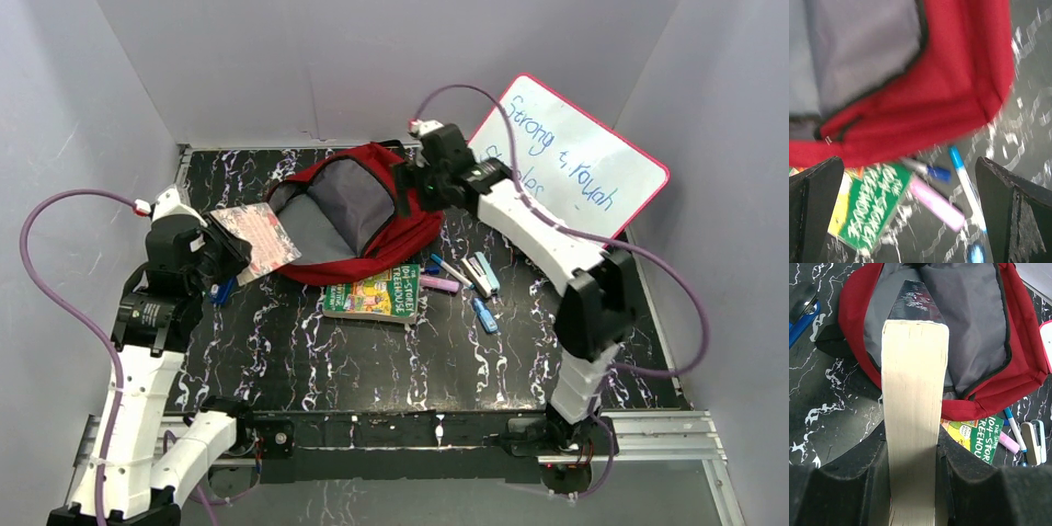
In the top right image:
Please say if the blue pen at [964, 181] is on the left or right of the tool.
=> right
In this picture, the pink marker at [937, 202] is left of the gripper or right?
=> right
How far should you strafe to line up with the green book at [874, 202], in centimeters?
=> left 5.2 cm
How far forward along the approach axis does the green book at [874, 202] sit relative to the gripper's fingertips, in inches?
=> 1.9 in
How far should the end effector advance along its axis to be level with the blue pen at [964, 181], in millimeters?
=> 74 mm
